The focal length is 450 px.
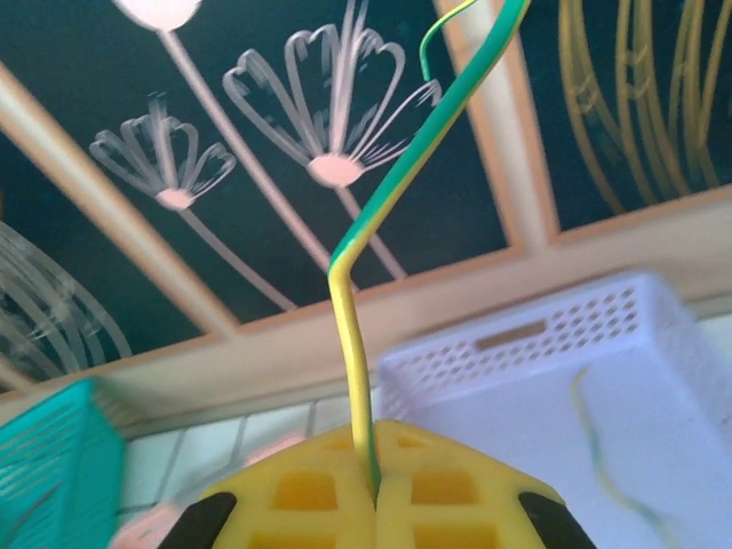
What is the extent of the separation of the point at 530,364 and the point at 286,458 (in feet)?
1.31

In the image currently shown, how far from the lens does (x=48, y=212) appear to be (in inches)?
16.63

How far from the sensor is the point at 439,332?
42.3 centimetres

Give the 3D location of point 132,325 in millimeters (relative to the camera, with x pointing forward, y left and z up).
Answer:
(528, 274, -54)

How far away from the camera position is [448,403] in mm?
453

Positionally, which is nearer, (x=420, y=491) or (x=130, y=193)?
(x=420, y=491)

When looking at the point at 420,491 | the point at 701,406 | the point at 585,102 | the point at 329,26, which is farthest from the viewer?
the point at 701,406

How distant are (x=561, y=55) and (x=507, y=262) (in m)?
0.18

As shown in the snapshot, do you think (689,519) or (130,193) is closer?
(689,519)

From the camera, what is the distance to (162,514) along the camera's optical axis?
0.41m

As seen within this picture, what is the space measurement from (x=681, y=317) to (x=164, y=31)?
428mm

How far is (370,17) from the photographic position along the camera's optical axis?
298 mm

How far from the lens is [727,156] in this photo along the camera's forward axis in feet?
1.14

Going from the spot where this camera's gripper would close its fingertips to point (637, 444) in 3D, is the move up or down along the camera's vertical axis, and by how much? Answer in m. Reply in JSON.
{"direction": "down", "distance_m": 0.097}

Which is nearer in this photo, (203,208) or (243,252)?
(203,208)

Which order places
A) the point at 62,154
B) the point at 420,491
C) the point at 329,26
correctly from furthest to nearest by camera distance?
the point at 62,154, the point at 329,26, the point at 420,491

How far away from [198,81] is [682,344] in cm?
42.5

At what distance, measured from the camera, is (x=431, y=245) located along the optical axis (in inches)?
16.65

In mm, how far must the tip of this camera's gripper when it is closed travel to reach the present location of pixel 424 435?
15

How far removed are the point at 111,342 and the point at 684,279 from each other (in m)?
0.64

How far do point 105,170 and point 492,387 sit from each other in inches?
16.05

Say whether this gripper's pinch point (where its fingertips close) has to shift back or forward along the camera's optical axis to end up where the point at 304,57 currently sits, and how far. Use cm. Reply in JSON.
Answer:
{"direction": "forward", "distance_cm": 22.5}

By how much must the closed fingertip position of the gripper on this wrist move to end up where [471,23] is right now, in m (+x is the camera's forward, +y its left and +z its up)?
(0.204, -0.068, 0.204)

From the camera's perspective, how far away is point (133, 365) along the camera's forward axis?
0.58 meters

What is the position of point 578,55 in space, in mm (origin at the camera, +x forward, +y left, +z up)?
(306, -145, 153)

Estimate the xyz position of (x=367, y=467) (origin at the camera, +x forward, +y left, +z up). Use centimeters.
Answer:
(7.1, 0.0, -2.9)

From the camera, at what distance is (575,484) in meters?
0.36
